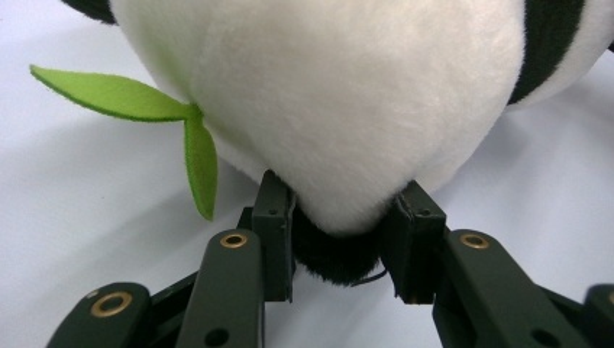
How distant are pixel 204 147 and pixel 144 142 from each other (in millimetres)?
51

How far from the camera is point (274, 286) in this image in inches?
3.05

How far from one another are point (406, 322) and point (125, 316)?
106mm

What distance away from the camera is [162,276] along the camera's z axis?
108mm

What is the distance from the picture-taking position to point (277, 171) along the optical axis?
93 mm

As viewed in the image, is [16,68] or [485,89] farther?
[16,68]

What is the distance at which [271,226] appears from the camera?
0.074 metres

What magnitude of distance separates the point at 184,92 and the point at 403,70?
63 millimetres

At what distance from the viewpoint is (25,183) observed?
11.1 centimetres

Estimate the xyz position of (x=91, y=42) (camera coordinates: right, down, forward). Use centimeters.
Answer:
(-10.8, -6.6, 15.7)

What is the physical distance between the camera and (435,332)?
0.123 meters

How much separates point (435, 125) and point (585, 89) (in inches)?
13.40

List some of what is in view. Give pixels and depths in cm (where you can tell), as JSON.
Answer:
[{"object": "green felt leaf", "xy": [145, 109]}, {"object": "plush", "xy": [333, 255], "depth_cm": 9.4}]

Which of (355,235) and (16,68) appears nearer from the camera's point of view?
(355,235)

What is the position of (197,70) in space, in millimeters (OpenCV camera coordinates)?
(-35, -33, 101)

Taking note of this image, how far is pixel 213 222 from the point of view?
0.117m

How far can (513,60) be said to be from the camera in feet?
0.355
